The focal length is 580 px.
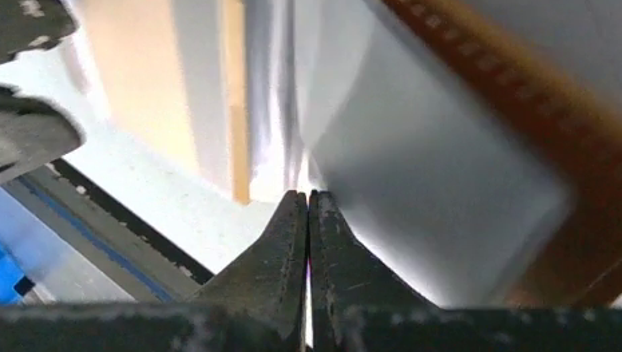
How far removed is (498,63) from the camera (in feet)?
0.31

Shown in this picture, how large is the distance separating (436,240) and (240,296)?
0.07 meters

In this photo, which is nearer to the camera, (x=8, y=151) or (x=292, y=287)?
(x=292, y=287)

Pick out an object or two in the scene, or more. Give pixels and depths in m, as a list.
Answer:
- orange credit card [129,12]: 0.132 m

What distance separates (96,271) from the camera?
0.43 meters

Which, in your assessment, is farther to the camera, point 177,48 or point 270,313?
point 177,48

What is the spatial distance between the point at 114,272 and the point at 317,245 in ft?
1.01

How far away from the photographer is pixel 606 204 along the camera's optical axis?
0.10 metres

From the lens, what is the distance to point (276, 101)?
0.13 meters

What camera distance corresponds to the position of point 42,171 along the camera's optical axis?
0.34 m

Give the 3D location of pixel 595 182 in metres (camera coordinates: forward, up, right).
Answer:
(0.100, -0.001, 0.050)

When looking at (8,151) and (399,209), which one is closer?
(8,151)

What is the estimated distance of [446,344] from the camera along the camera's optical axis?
0.112 ft

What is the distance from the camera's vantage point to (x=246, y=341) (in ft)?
0.12

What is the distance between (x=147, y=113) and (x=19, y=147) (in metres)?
0.06

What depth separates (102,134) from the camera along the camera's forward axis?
237 mm

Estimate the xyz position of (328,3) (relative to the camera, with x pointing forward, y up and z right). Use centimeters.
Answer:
(10.8, 3.3, 0.3)

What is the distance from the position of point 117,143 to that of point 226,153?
0.10 metres
